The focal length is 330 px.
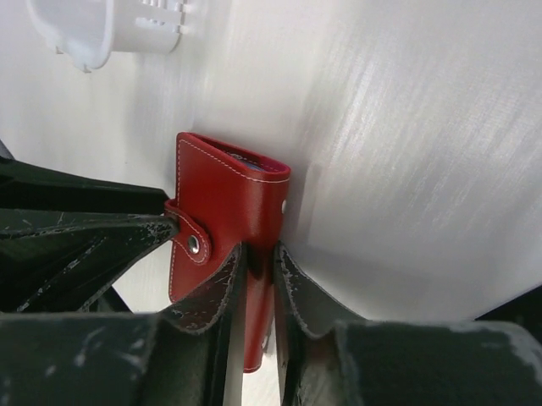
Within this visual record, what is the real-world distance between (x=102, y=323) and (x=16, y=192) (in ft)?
0.504

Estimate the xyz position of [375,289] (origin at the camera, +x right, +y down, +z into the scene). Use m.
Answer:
(0.039, 0.031, 0.123)

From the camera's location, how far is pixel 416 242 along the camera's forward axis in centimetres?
11.0

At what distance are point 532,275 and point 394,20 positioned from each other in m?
0.084

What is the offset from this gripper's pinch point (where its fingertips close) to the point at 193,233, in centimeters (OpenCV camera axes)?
(-3.5, -0.6, 1.9)

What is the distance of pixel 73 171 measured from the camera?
12.03 inches

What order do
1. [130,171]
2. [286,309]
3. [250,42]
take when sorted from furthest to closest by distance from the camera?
[130,171], [250,42], [286,309]

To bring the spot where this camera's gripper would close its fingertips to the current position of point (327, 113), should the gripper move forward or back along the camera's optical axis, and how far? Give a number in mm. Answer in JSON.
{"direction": "back", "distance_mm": 27}

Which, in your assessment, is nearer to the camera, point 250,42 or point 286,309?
point 286,309

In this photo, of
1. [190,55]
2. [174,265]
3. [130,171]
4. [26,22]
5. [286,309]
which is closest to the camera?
[286,309]

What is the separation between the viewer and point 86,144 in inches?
10.76

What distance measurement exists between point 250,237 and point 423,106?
0.080 metres

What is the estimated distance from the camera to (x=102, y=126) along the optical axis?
248 millimetres

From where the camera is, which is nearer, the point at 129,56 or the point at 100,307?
the point at 129,56

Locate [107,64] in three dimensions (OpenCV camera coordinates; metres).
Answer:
(-0.113, -0.097, 0.226)

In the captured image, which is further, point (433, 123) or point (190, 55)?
point (190, 55)

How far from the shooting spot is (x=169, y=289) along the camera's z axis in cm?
20.3

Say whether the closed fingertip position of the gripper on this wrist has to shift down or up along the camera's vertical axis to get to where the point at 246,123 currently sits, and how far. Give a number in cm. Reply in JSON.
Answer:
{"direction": "up", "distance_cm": 5.7}

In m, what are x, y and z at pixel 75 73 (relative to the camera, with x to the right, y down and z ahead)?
(-0.156, -0.106, 0.262)

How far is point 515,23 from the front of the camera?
0.083 meters

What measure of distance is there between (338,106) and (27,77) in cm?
37.0

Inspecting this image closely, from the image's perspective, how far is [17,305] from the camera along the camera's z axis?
0.146m

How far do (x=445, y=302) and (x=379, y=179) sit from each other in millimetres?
45

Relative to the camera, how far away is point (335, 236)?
13.0 cm

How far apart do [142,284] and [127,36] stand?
17.7cm

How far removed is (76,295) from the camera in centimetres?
16.3

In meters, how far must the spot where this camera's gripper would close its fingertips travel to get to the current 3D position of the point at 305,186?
0.036
